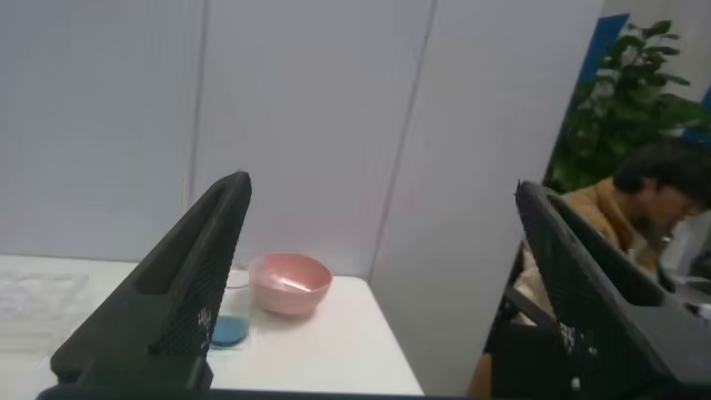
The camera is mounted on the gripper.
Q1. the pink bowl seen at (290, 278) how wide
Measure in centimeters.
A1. The real-world width of the pink bowl seen at (290, 278) is close to 14.5 cm.

